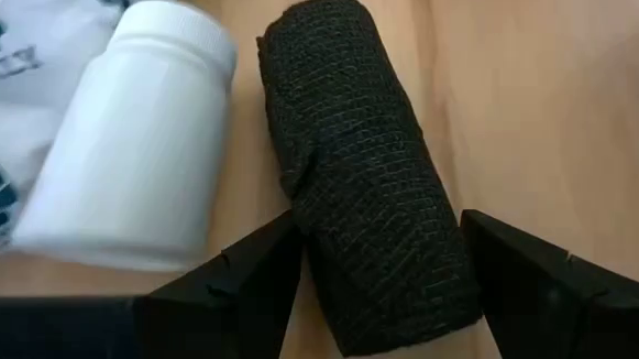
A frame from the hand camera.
If a crop box centered on the black bandage roll were slid until it was centered on the white bottle located at (x=130, y=139), would it slide left or right?
Answer:
left
Of two statements, 'the white bottle located at (x=130, y=139) is left of the centre' and 'the white bottle located at (x=130, y=139) is right of the centre', which is false, the first or the second?
Answer:
the second
